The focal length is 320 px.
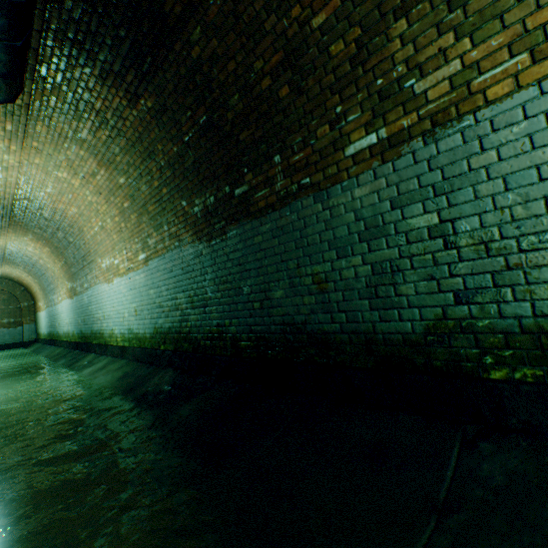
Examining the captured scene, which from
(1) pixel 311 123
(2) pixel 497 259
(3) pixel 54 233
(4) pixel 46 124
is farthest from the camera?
(3) pixel 54 233

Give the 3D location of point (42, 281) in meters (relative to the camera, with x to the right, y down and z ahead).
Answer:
(-12.08, 0.40, 15.96)

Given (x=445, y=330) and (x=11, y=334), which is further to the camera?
(x=11, y=334)

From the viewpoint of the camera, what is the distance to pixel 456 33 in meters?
2.05

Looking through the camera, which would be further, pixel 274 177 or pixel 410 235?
pixel 274 177

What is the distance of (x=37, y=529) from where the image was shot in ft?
6.92

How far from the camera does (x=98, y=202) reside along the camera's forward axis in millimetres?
6936

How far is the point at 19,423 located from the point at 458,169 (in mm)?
6119

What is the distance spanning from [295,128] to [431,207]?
1.53 meters

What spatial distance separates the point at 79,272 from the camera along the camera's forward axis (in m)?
10.3

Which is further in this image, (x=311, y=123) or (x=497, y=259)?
(x=311, y=123)

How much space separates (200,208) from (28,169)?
16.6 ft

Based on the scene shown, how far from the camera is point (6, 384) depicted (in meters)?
7.88

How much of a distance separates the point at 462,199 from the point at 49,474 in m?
4.07

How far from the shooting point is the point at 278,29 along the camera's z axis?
111 inches

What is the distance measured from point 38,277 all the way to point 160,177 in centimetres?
1527

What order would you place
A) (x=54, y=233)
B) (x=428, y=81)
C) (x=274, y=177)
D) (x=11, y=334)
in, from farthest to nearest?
(x=11, y=334), (x=54, y=233), (x=274, y=177), (x=428, y=81)

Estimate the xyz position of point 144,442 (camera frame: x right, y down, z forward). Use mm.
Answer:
(-1249, 1606, 3046)

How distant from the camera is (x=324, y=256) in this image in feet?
9.69

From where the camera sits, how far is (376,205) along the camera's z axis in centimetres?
255

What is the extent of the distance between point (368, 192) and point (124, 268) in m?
6.13

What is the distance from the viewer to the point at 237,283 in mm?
3959

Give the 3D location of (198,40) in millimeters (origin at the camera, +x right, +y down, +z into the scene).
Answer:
(-820, -2506, 3288)
